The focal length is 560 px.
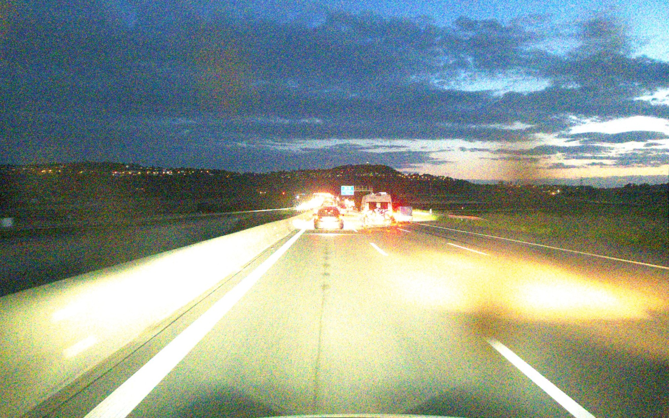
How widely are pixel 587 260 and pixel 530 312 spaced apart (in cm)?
972

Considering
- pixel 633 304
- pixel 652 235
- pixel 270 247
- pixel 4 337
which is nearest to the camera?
pixel 4 337

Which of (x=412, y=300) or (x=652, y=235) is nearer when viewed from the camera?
(x=412, y=300)

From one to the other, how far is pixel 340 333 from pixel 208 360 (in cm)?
188

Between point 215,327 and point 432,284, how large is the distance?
5.48m

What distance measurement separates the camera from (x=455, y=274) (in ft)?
43.6

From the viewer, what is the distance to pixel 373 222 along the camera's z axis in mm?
38526

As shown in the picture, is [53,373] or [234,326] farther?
[234,326]

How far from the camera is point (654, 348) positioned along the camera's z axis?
627cm

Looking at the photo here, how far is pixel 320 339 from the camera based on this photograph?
656cm

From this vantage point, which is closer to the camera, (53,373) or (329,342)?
(53,373)

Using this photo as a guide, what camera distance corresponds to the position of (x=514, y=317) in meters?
8.00

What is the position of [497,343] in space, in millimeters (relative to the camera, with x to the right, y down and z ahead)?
(1798, 1506, 6444)

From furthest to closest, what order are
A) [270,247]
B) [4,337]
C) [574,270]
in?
[270,247], [574,270], [4,337]

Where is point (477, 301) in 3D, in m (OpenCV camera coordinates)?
(2.29, 1.53, 9.38)

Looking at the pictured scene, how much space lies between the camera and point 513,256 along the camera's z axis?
18.3 m

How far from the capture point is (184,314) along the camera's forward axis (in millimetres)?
8001

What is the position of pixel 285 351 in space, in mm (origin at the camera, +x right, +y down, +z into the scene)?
(-584, 1495, 6048)

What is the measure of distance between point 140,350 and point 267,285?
496 centimetres

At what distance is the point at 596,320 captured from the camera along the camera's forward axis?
25.5 ft

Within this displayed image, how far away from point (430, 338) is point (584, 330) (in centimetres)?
210

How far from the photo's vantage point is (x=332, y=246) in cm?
2194

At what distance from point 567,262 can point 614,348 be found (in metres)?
10.8
